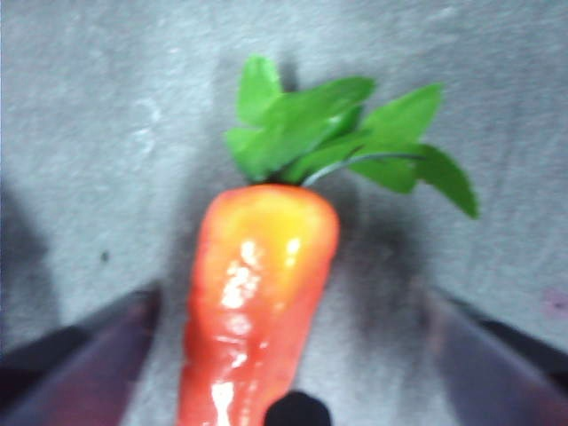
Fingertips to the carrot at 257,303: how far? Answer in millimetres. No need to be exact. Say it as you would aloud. thirty millimetres
